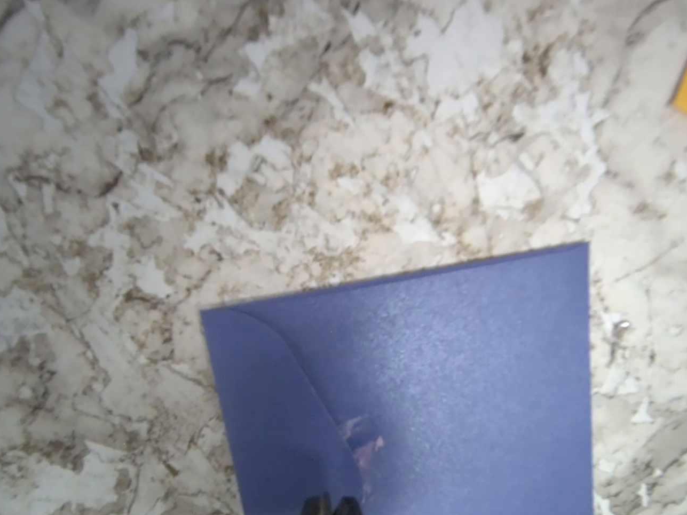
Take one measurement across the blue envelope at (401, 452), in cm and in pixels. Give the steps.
Real size ≈ 10.6 cm
Edges: (238, 481), (590, 419)
Size in pixels = √((590 - 238)² + (481 - 419)²) = 357 px
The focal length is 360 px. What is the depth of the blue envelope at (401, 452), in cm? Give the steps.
Depth = focal length · real size / size in pixels = 360 · 10.6 / 357 = 10.7 cm
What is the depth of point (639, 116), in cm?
9.6
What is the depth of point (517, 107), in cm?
9.4
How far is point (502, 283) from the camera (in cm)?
10.0
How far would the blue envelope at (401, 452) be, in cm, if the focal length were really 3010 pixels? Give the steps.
Depth = focal length · real size / size in pixels = 3010 · 10.6 / 357 = 89.4 cm
